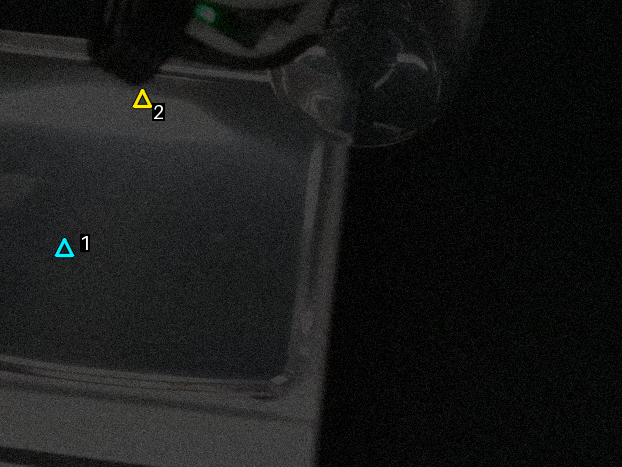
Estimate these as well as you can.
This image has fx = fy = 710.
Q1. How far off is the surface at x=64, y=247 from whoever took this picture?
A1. 29.3 cm

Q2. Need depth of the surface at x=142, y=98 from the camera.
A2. 33.3 cm

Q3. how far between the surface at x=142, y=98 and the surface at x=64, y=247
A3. 8.3 cm

